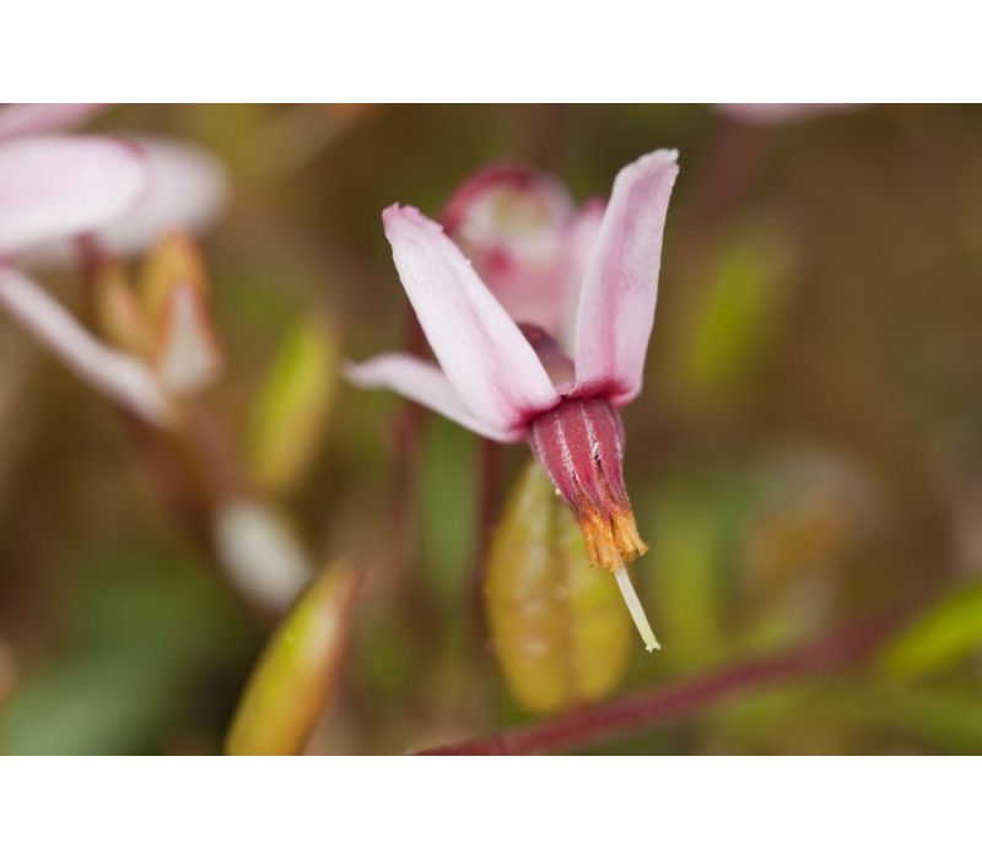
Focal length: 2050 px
Tell me how wide the cranberry flower near (543, 330) is. (Unit: mm)
8 millimetres.
What is the true length of the cranberry flower near (543, 330), not its size in pixels in mm?
13 millimetres.
